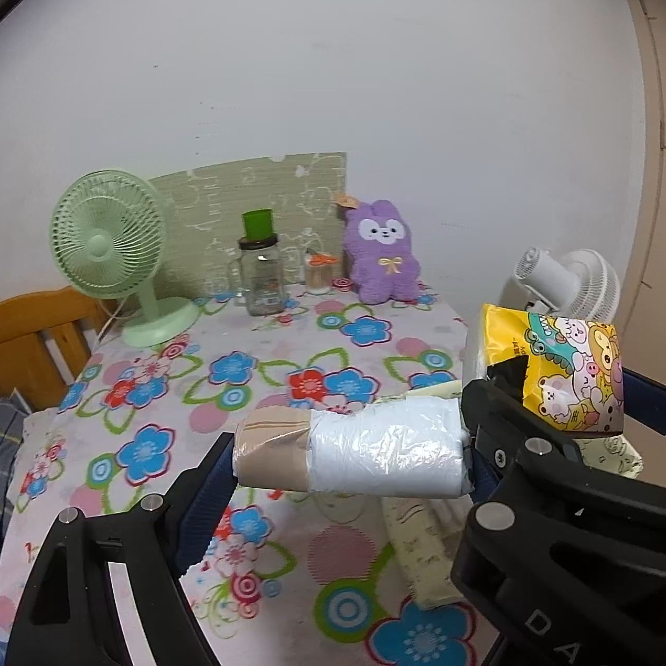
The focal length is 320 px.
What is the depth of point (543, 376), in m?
0.107
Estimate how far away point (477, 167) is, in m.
0.633
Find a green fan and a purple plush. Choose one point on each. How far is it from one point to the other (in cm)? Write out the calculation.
Green fan: at (109, 219), depth ~ 34.1 cm
Purple plush: at (377, 236), depth ~ 58.7 cm
Difference across the image ~ 40.0 cm
Depth difference = 58.7 - 34.1 = 24.6 cm
Total distance = sqrt(difference across the image**2 + depth difference**2) = sqrt(40.0**2 + 24.6**2) = 47.0 cm
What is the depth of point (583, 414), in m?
0.099
